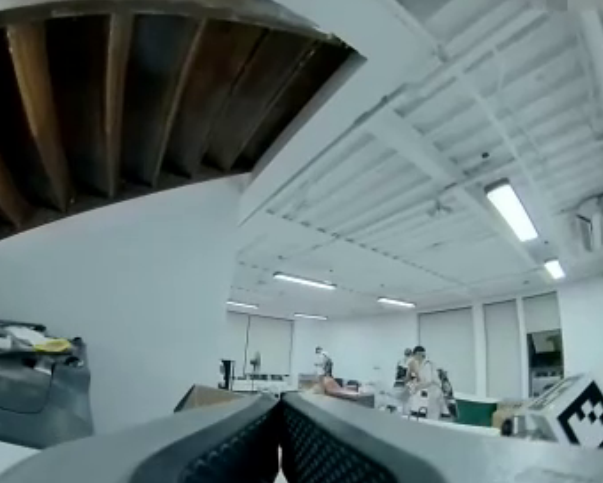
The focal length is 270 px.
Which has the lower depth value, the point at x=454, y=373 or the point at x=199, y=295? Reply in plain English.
Measured from the camera, the closer of the point at x=454, y=373 and the point at x=199, y=295 is the point at x=199, y=295.
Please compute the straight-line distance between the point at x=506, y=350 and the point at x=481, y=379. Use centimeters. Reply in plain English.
Between the point at x=506, y=350 and the point at x=481, y=379, the distance is 76 cm.
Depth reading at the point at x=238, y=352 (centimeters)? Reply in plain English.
From the look of it, the point at x=238, y=352 is 529 cm from the camera.
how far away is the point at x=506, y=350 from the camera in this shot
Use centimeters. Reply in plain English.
In camera coordinates, the point at x=506, y=350 has a depth of 443 cm.
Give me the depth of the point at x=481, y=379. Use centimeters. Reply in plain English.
From the viewpoint of this photo, the point at x=481, y=379 is 443 cm away.
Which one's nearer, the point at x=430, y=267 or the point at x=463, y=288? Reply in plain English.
Out of the point at x=430, y=267 and the point at x=463, y=288, closest to the camera is the point at x=430, y=267.
